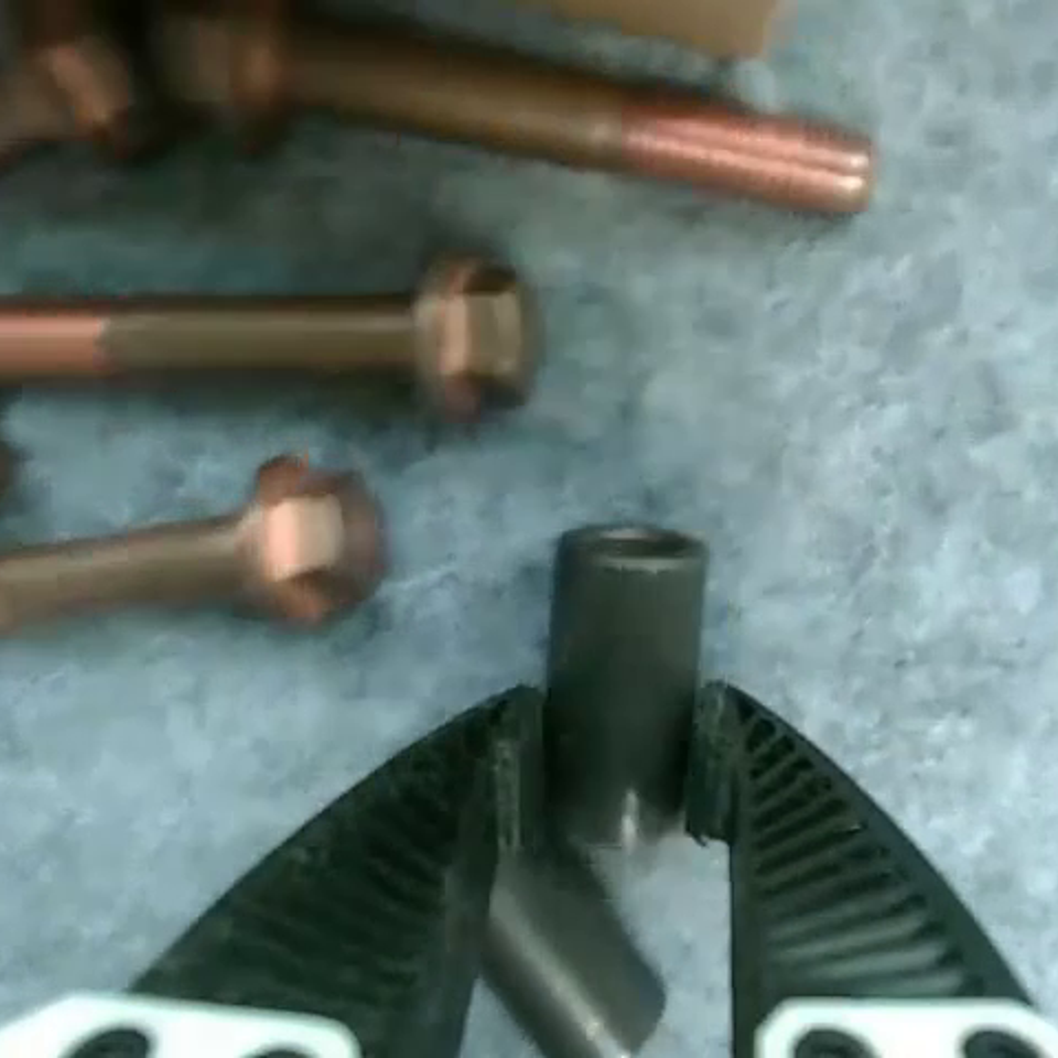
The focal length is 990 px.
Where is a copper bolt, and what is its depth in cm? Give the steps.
Pixel: (245, 60)
Opposite edges: (159, 48), (870, 153)
Apparent size = √((870 - 159)² + (153 - 48)²) = 719 px
True size ≈ 7.3 cm
Depth = focal length × true size / apparent size = 990 × 7.3 / 719 = 10.1 cm
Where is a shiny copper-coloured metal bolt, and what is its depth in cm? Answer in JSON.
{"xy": [300, 552], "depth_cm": 10.7}
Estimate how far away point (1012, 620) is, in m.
0.12
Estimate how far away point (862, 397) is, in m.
0.12
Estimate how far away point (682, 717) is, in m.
0.11
